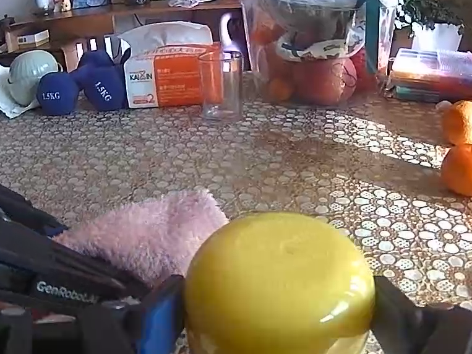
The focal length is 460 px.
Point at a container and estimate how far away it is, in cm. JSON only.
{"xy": [284, 312], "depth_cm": 10.9}
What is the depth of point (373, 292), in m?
0.123
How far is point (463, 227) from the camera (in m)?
0.342
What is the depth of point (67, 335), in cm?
8.3
